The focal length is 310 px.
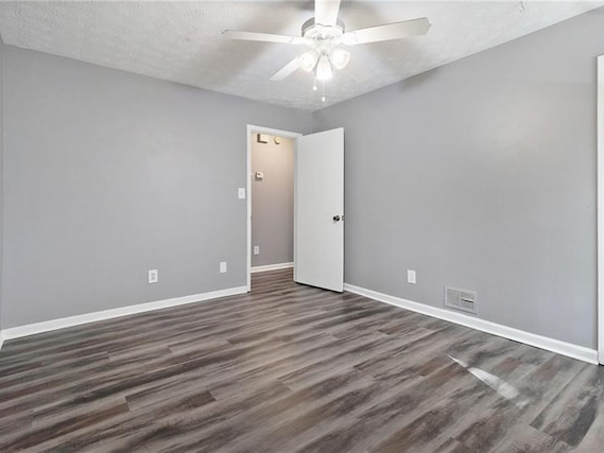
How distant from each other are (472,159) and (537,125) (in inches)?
19.5

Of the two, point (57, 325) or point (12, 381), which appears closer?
point (12, 381)

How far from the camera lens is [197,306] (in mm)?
3272

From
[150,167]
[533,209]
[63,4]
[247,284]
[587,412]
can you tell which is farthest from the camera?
[247,284]

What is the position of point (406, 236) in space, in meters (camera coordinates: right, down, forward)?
(1.09, 0.10, 3.29)

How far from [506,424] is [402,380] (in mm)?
531

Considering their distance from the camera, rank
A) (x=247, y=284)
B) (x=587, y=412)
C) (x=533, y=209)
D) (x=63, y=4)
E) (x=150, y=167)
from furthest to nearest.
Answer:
(x=247, y=284)
(x=150, y=167)
(x=533, y=209)
(x=63, y=4)
(x=587, y=412)

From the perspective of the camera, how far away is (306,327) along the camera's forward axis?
8.89 feet

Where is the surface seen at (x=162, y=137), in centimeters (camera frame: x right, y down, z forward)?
(-145, -92, 317)

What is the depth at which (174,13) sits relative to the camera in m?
2.08

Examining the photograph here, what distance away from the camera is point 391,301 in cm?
342

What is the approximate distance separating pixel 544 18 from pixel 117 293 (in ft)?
13.6

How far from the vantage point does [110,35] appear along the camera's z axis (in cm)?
233

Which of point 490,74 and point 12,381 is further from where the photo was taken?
point 490,74

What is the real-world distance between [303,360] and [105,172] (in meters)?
2.45

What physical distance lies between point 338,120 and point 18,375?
152 inches

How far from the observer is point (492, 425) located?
1504 mm

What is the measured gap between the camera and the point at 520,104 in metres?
2.47

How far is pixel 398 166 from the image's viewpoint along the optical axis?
335cm

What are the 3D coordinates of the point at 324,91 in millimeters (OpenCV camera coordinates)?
(251, -1547, 3559)

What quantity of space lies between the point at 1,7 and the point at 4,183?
1226 mm

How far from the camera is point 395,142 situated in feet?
11.0

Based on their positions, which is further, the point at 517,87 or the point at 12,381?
the point at 517,87
